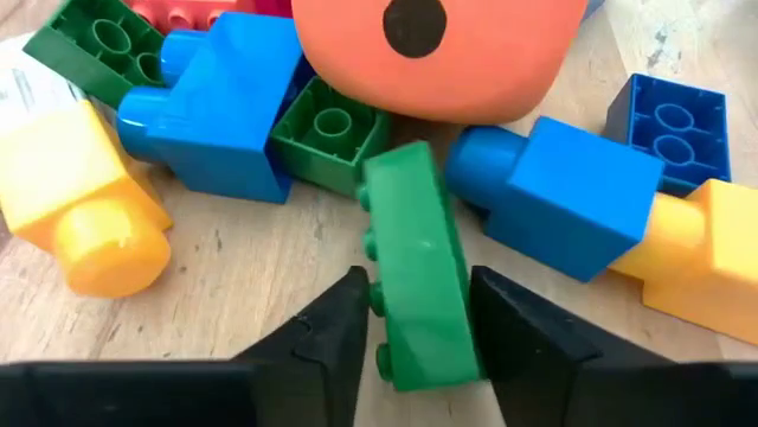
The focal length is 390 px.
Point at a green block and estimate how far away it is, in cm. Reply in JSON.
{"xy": [428, 359], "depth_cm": 8.8}
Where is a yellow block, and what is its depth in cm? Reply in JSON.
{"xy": [79, 205], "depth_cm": 10.7}
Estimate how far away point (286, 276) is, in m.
0.13
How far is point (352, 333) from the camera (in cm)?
7.8
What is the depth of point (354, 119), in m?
0.14
